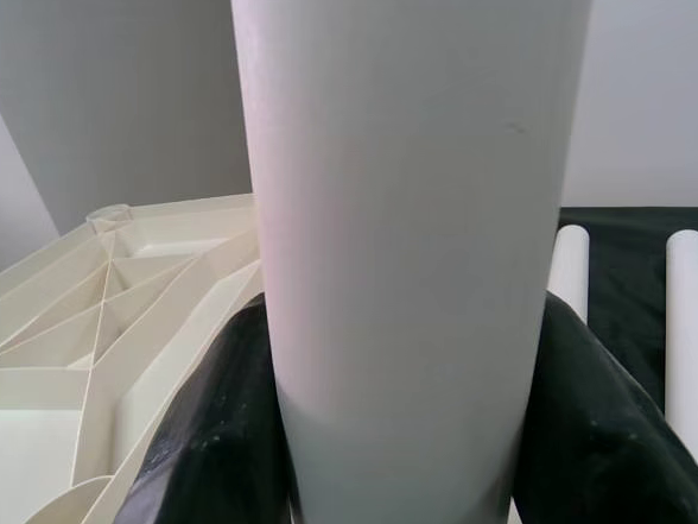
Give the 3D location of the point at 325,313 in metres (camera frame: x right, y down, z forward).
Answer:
(-0.003, 0.006, 0.057)

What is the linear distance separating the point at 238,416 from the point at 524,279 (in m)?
0.04

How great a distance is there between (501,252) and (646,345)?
0.28 m

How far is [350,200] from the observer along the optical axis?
0.05 m

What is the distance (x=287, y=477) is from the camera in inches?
2.69

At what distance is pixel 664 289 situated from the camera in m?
0.33

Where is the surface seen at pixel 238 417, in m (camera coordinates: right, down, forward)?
(-0.013, 0.019, 0.057)

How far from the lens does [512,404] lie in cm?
6.2

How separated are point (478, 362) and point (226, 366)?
32 millimetres

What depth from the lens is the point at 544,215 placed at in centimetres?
5.7

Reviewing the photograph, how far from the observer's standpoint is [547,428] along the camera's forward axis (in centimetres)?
6.1

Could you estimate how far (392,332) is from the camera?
0.05 meters

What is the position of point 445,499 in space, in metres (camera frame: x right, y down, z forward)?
(0.013, 0.031, 0.063)

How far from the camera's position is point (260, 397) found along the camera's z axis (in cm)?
6.1

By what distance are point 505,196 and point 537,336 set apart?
0.064 feet

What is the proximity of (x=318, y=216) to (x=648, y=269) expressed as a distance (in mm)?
379

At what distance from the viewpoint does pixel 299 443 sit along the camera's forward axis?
0.07m
